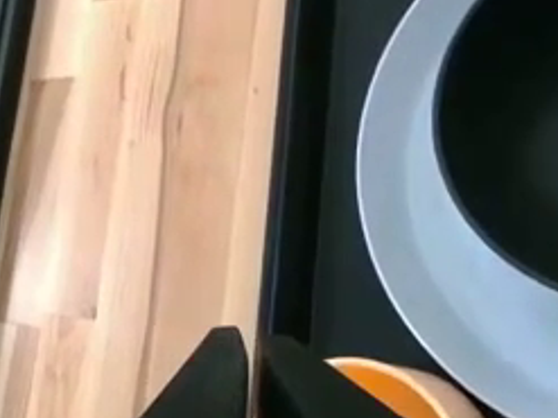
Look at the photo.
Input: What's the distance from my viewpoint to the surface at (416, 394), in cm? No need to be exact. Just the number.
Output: 27
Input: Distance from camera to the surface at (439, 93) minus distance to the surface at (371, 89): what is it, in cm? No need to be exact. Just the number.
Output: -7
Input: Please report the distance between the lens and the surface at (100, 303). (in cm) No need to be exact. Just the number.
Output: 44
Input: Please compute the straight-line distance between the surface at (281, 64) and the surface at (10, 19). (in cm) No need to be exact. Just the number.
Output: 23
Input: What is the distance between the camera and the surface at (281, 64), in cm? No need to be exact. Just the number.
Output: 40
